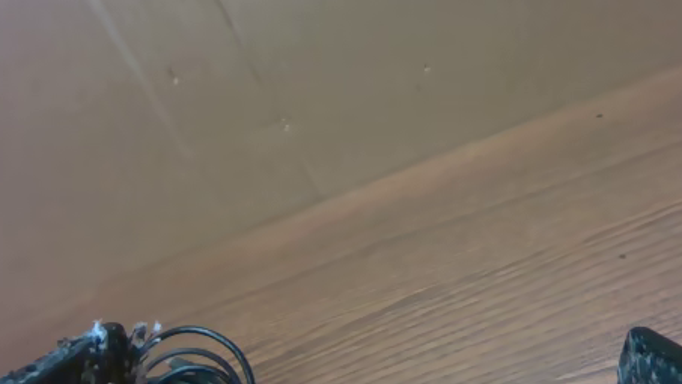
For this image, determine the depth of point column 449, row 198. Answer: 51.3 cm
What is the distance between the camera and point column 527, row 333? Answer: 31.6 cm
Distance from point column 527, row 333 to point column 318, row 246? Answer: 28.5 cm
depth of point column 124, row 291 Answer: 71.6 cm
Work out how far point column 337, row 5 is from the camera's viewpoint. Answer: 56.1 cm
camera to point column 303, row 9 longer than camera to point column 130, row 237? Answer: nope
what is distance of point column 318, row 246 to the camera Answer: 55.8 cm
